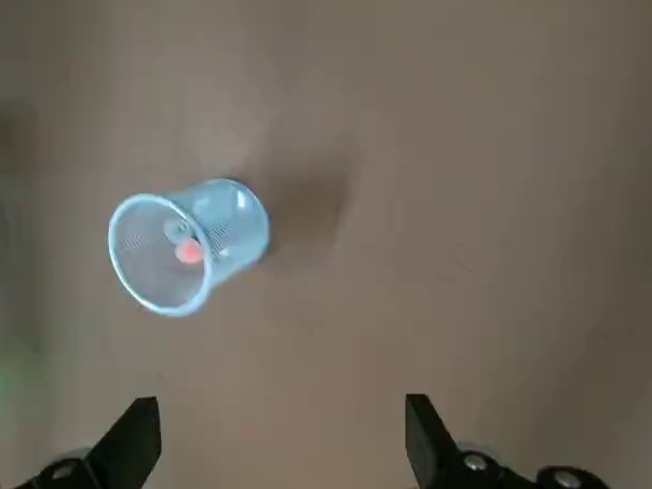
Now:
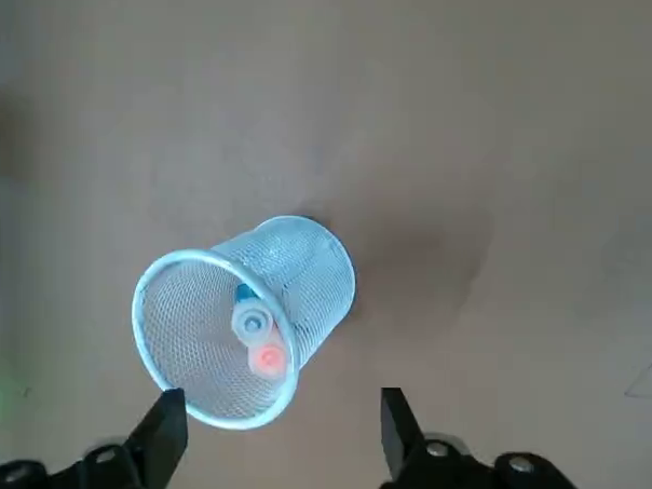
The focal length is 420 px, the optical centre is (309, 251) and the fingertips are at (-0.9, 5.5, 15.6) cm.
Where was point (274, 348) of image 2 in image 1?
[193, 245]
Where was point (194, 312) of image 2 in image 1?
[150, 239]
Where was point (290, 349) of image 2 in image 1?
[204, 248]
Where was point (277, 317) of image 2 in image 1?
[195, 229]
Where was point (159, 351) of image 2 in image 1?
[129, 269]
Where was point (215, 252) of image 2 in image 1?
[158, 194]
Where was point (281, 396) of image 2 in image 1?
[202, 287]
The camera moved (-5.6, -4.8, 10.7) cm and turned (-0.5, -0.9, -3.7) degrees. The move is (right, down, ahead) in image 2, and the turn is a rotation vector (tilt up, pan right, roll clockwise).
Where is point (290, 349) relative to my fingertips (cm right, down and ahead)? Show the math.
Same point in image 1: (204, 248)
Lens distortion: small
Without the rotation = (204, 248) rotated by (0.5, 0.9, 3.7) degrees = (211, 238)
Disparity in y = 238 - 349 = -111 px
Pixels from centre = 238 - 251 = -13 px
Depth = (focal length · move down - pixels from centre · move ahead) / disparity = (420 · (-4.8) - (-13) · 10.7) / (-111) = (-2016 - (-139.1)) / (-111) = -1876.9 / (-111) = 16.9 cm
Right of the camera = (x - centre x) · depth / focal length = (290 - 309) · 16.9 / 420 = -0.8 cm
Down from the camera = (y - centre y) · depth / focal length = (349 - 251) · 16.9 / 420 = 3.9 cm
Offset = (right, down, depth) - fingertips = (-0.8, 3.9, 16.9) - (-0.9, 5.5, 15.6) = (0.1, -1.6, 1.3) cm
Would closing now pinch that exact spot? no
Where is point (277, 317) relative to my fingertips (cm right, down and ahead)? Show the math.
Same point in image 1: (195, 229)
Lens distortion: small
Without the rotation = (195, 229) rotated by (0.5, 0.9, 3.7) degrees = (204, 218)
Disparity in y = 218 - 317 = -99 px
Pixels from centre = 218 - 251 = -33 px
Depth = (focal length · move down - pixels from centre · move ahead) / disparity = (420 · (-4.8) - (-33) · 10.7) / (-99) = (-2016 - (-353.1)) / (-99) = -1662.9 / (-99) = 16.8 cm
Right of the camera = (x - centre x) · depth / focal length = (277 - 309) · 16.8 / 420 = -1.3 cm
Down from the camera = (y - centre y) · depth / focal length = (317 - 251) · 16.8 / 420 = 2.6 cm
Offset = (right, down, depth) - fingertips = (-1.3, 2.6, 16.8) - (-0.9, 5.5, 15.6) = (-0.4, -2.9, 1.2) cm
Would closing now pinch that exact spot? no
